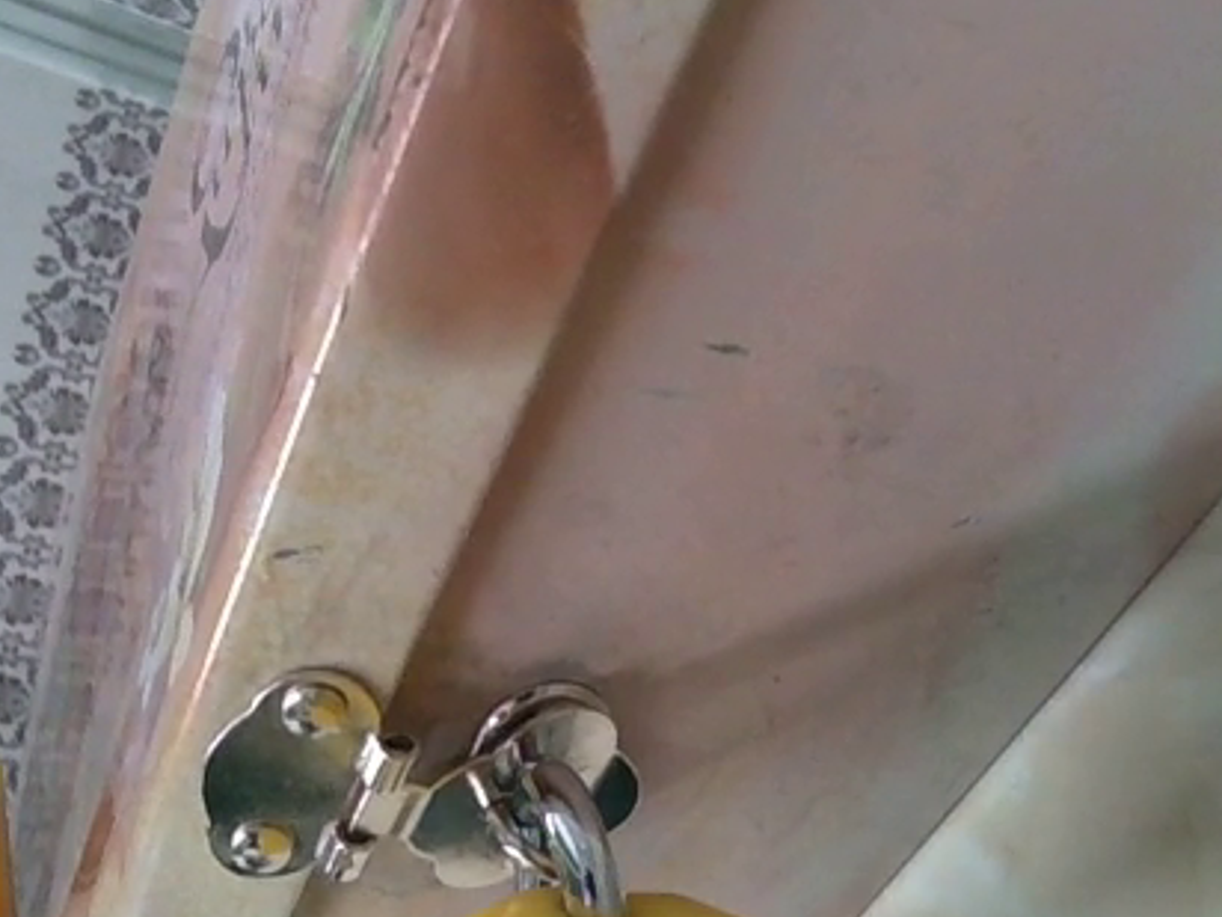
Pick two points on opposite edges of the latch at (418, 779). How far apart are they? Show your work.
Real span: about 3.9 cm
Edges: (206, 767), (639, 792)
Span in the image = sqrt((639 - 206)^2 + (792 - 767)^2) = 434 px
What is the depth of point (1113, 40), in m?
0.08
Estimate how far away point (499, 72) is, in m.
0.07
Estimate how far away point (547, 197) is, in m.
0.07
